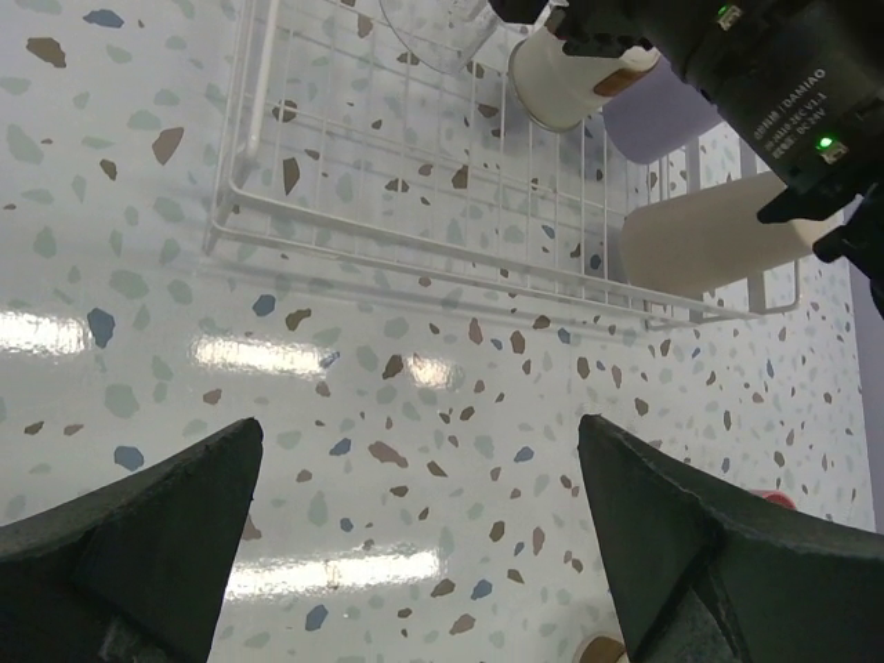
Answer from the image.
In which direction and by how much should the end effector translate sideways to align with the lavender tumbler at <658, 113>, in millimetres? 172 millimetres right, roughly.
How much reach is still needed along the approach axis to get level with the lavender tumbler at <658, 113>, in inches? It's 12.8 inches.
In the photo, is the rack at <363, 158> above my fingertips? Yes.
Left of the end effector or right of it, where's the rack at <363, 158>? My answer: left.
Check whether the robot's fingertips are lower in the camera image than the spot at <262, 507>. No.
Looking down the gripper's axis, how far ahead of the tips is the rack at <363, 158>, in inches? I'd say 10.8 inches.
